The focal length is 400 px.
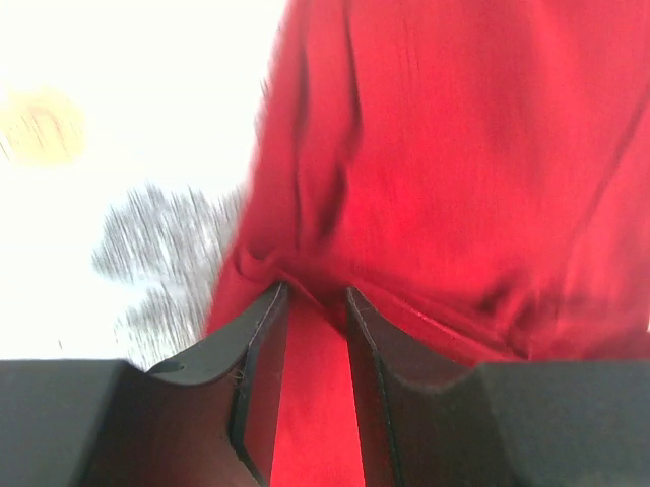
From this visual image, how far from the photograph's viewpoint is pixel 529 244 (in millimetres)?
173

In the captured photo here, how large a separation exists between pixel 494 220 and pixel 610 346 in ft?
0.38

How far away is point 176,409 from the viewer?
0.05m

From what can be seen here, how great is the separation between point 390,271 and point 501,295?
5.8cm

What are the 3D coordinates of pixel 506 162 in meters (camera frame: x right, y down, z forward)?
(0.075, -0.033, 0.156)

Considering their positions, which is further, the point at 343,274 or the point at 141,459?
the point at 343,274

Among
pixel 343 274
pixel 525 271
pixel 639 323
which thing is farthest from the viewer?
pixel 639 323

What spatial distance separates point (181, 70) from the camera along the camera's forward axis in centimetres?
11.9

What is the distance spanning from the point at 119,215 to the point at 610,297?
0.23 meters

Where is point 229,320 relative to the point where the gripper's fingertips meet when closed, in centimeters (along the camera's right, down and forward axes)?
(-3.3, 1.0, 0.5)

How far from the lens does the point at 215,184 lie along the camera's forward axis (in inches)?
5.29

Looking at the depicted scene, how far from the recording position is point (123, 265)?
0.14 metres

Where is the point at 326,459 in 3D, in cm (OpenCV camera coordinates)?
(0.5, 10.5, 19.6)

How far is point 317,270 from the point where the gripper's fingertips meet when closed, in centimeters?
1.0

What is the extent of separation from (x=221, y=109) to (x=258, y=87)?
0.53 inches

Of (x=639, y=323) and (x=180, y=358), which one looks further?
(x=639, y=323)

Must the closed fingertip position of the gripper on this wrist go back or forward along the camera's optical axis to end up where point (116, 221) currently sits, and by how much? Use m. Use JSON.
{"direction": "back", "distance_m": 0.019}

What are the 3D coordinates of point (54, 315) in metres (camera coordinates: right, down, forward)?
(-0.091, 0.024, 0.137)

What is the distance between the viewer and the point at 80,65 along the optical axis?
111 mm

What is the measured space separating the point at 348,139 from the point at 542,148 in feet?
0.27

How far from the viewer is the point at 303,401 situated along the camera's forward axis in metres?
0.18

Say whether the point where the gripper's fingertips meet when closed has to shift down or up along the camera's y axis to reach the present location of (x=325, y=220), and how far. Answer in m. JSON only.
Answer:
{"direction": "up", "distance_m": 0.028}

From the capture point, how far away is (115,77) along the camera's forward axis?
0.12 m

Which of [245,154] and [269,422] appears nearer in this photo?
[269,422]

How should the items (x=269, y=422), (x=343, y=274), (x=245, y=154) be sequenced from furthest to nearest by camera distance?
(x=343, y=274)
(x=245, y=154)
(x=269, y=422)

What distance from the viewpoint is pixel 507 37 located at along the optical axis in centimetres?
13.7

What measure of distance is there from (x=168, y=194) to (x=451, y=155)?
103mm
